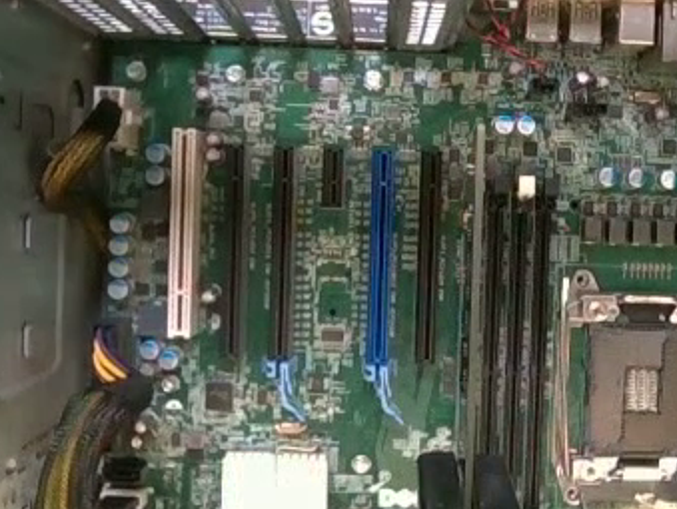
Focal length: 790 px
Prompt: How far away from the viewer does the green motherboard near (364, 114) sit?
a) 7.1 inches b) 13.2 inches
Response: b

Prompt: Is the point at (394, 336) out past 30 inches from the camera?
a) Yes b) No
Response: b

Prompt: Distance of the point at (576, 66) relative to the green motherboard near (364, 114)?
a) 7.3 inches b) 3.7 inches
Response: b

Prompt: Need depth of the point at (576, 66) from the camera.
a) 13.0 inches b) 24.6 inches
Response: a

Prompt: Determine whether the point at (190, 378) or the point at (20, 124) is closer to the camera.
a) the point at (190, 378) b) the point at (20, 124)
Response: b

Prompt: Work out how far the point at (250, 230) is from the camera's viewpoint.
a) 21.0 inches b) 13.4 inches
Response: b

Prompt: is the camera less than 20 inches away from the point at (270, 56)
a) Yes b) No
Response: a

